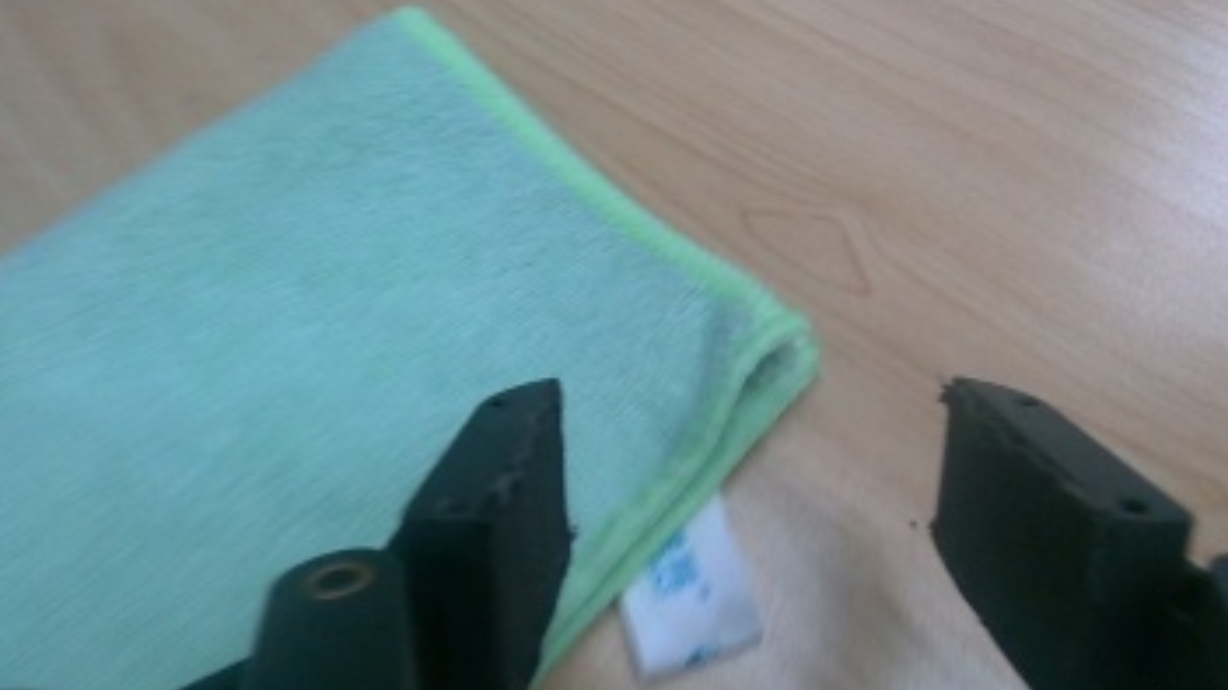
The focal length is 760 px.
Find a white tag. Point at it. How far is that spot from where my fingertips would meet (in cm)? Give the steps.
Where the fingertips would meet: pixel (747, 450), depth ≈ 11.2 cm
White tag: pixel (694, 593), depth ≈ 12.4 cm
Ahead = object depth - fingertip depth = 12.4 - 11.2 = 1.2 cm
Right of the fingertips ≈ -0.8 cm
Down from the fingertips ≈ 2.4 cm
Total distance = √(ahead² + right² + down²) = √(1.2² + (-0.8)² + 2.4²) = 2.8 cm
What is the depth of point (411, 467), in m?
0.133
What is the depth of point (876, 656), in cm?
12.1
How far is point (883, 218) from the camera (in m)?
0.161
